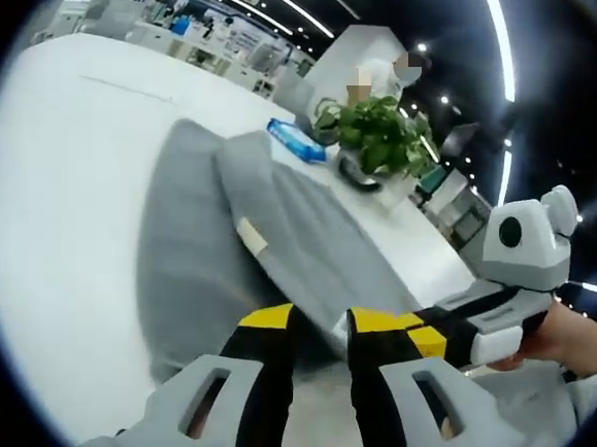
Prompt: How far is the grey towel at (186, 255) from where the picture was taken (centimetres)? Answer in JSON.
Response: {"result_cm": 15.2}

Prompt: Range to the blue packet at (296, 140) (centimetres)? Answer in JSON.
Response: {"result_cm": 52.1}

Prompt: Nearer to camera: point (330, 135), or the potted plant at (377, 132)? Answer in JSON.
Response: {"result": "potted plant at (377, 132)"}

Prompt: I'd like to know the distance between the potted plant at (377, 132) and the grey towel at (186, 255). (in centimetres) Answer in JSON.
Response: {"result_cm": 54.5}

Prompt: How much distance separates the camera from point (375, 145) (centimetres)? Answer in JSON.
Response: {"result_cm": 51.2}

